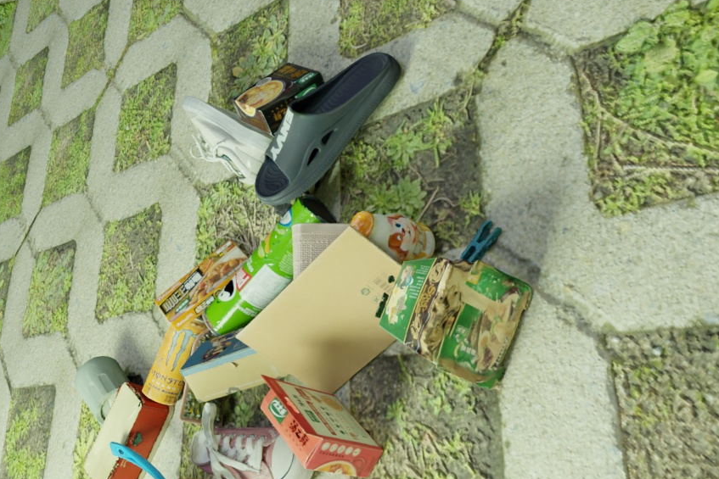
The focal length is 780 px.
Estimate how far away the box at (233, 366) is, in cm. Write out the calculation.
Endpoints: (197, 401), (286, 373)
Actual span ~ 12.4 cm
Span in the image = sqrt((286 - 197)**2 + (401 - 373)**2) = 93 px
Distance from the camera = focal length * actual span / span in the image = 780 * 12.4 / 93 = 104.0 cm
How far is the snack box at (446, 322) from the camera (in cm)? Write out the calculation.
Endpoints: (393, 286), (514, 340)
Actual span ~ 14.0 cm
Span in the image = sqrt((514 - 393)**2 + (340 - 286)**2) = 133 px
Distance from the camera = focal length * actual span / span in the image = 780 * 14.0 / 133 = 82.1 cm
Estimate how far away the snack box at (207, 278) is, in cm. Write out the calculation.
Endpoints: (165, 317), (244, 253)
Actual span ~ 15.5 cm
Span in the image = sqrt((244 - 165)**2 + (317 - 253)**2) = 102 px
Distance from the camera = focal length * actual span / span in the image = 780 * 15.5 / 102 = 118.5 cm
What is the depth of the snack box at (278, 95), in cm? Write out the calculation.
Endpoints: (303, 66), (246, 123)
Actual span ~ 12.1 cm
Span in the image = sqrt((303 - 246)**2 + (123 - 66)**2) = 81 px
Distance from the camera = focal length * actual span / span in the image = 780 * 12.1 / 81 = 116.5 cm
